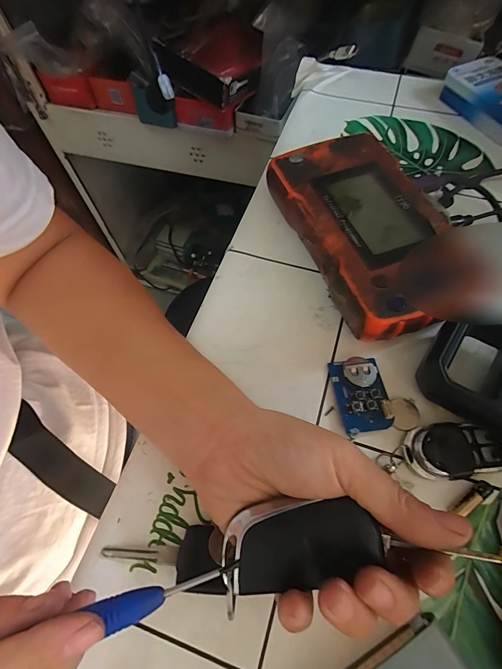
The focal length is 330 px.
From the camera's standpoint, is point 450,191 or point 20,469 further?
point 450,191

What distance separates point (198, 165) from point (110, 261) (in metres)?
0.484

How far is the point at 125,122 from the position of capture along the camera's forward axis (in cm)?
61.1

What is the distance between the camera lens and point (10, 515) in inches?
9.93

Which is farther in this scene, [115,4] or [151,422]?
[115,4]

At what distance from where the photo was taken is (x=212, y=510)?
156 millimetres

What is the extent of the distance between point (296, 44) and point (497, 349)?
22.18 inches

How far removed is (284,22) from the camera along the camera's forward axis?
0.531 meters

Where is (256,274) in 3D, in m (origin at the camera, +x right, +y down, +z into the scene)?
(0.005, -0.048, 0.266)

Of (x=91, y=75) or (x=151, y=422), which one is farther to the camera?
(x=91, y=75)

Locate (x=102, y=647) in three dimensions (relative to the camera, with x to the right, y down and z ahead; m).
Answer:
(-0.072, 0.151, 0.161)

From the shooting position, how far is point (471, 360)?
0.742ft

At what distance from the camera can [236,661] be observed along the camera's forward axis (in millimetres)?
160

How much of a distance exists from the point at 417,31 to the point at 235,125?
0.959 feet

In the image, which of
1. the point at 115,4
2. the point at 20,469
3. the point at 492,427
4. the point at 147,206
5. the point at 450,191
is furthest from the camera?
the point at 147,206

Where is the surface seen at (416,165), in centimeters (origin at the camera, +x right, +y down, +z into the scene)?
(15.8, -16.1, 31.8)

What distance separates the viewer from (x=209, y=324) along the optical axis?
0.245m

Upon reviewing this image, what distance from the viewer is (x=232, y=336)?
240 millimetres

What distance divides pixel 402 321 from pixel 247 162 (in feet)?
1.702

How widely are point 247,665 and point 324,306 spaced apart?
8.20 inches

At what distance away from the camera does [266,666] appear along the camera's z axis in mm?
159

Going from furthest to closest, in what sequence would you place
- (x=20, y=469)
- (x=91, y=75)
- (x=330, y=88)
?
(x=91, y=75) → (x=330, y=88) → (x=20, y=469)

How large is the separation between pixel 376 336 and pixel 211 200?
88.4 cm
